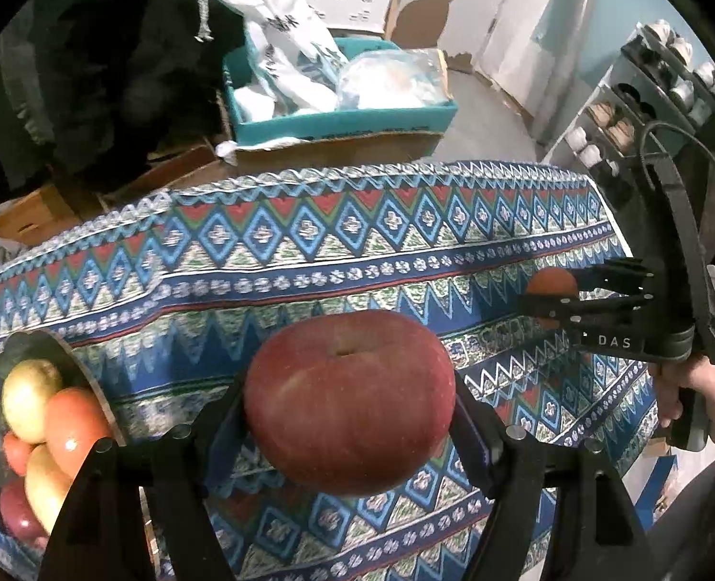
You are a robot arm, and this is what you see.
| the patterned tablecloth at <300, 268> observed depth (cm) | 21.3 |
| true distance the patterned tablecloth at <300, 268> to the spot at pixel <271, 396> (cm) | 14.5 |
| depth of the spot at pixel <357, 113> (cm) | 34.0 |
